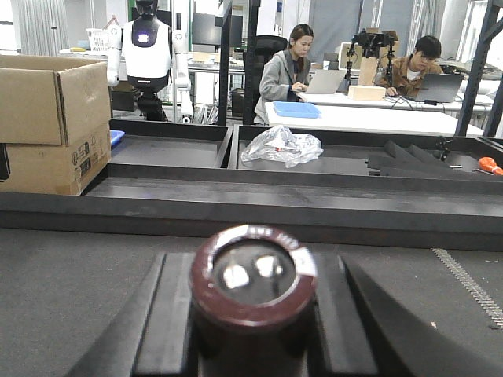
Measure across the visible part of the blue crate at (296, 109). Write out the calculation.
Actual span ≈ 24.5 cm
Edges: (274, 108), (319, 110)
Span in pixels = √((319 − 274)² + (110 − 108)²) = 45 px
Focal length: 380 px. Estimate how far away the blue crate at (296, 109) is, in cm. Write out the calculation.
Depth = focal length × actual span / span in pixels = 380 × 24.5 / 45 = 206.9 cm
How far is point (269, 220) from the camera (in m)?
0.737
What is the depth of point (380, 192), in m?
0.997
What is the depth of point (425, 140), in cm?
169.8
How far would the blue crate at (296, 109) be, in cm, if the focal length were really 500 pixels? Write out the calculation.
Depth = focal length × actual span / span in pixels = 500 × 24.5 / 45 = 272.2 cm
